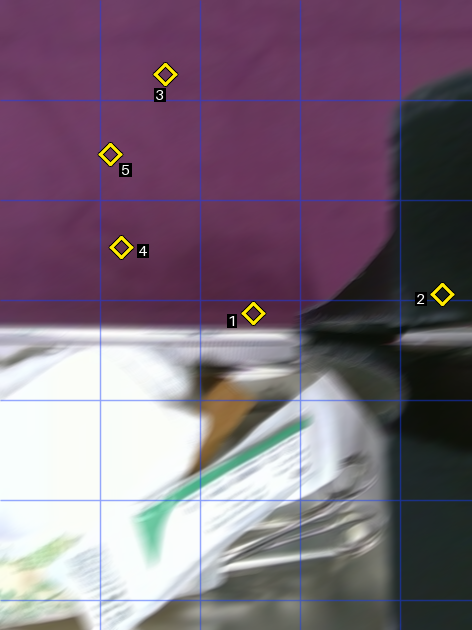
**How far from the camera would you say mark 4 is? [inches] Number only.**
9.4

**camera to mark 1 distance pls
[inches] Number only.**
10.1

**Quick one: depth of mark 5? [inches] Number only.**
9.0

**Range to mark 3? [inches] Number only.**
8.9

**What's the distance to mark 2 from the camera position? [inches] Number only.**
1.2

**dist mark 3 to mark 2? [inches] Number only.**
9.7

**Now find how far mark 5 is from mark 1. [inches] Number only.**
5.2

